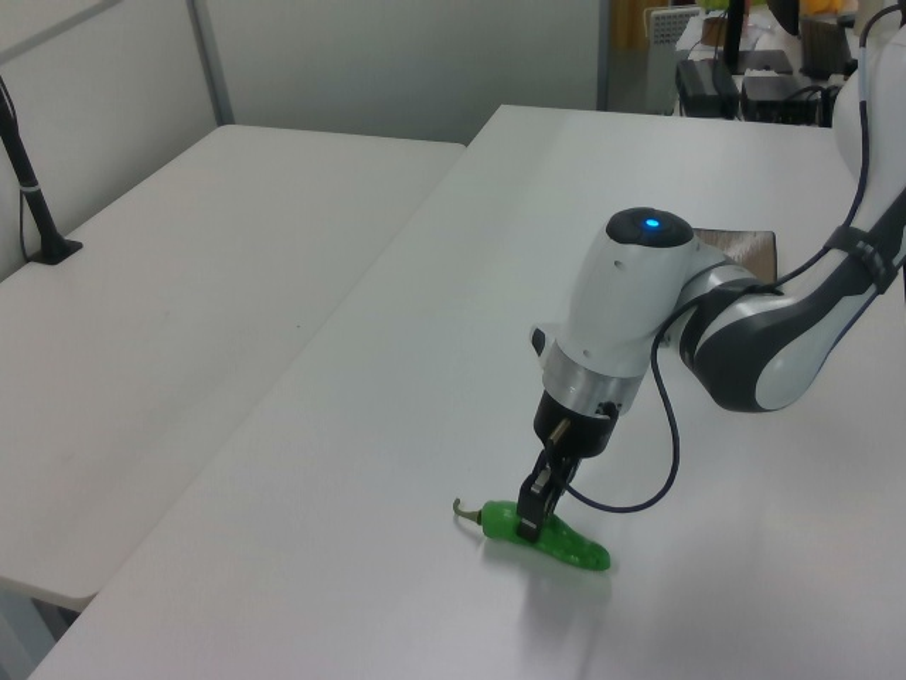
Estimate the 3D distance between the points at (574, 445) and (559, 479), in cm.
5.5
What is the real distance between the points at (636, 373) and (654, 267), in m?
0.106
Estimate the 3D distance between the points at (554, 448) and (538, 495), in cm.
4.5
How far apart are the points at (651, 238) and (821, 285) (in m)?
0.140
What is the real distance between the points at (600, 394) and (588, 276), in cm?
10.6
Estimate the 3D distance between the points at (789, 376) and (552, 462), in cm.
22.9
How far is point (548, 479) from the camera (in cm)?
81.7
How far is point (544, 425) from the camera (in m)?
0.805
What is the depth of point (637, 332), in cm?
72.1
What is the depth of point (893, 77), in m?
0.708
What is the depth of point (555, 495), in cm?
83.8
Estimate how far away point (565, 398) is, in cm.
77.0
